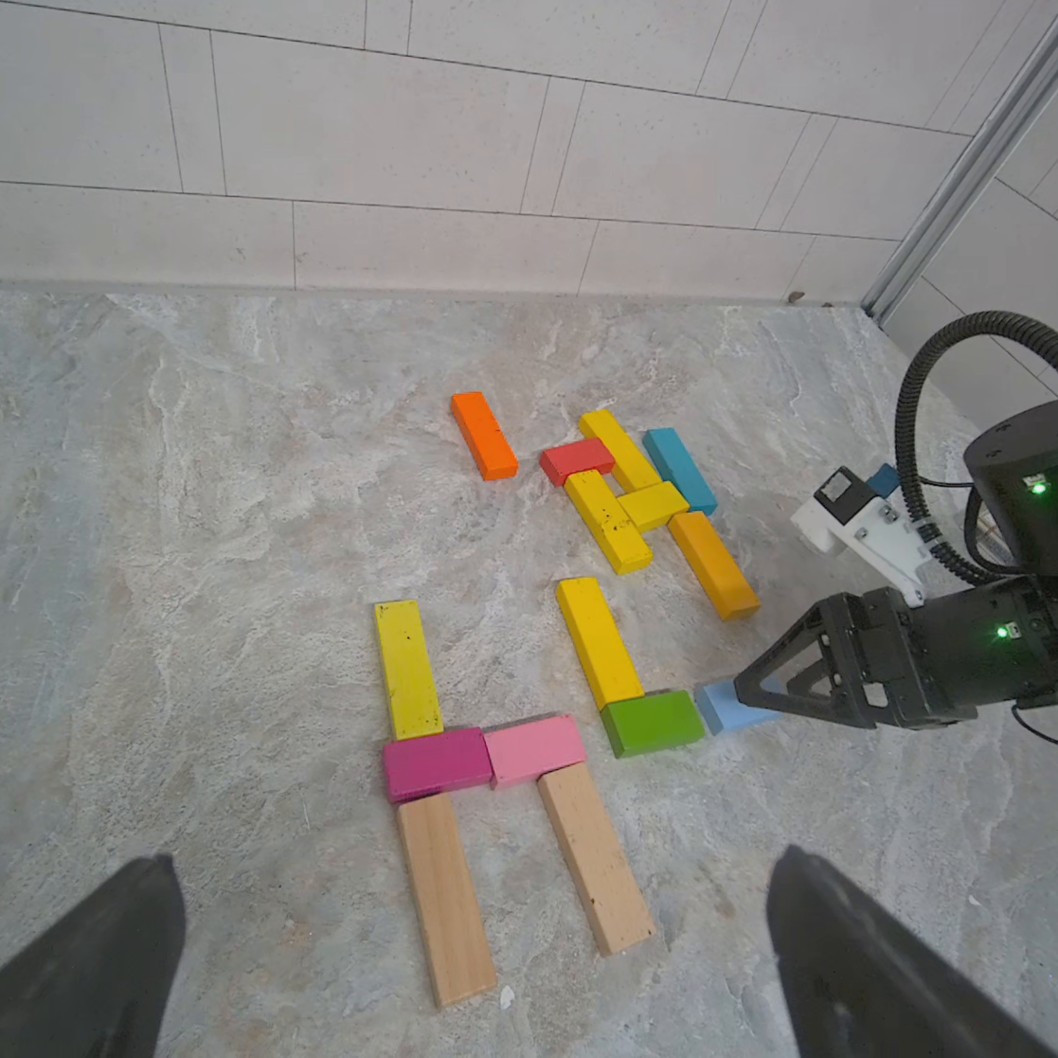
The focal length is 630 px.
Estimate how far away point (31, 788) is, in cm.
32.2
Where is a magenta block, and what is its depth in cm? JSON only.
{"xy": [432, 763], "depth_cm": 35.9}
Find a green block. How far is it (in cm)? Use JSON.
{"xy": [659, 720], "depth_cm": 40.1}
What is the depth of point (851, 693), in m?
0.342
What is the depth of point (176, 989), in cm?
28.6
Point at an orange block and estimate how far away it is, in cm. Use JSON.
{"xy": [495, 459], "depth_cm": 51.3}
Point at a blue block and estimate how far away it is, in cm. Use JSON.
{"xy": [666, 448], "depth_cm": 56.5}
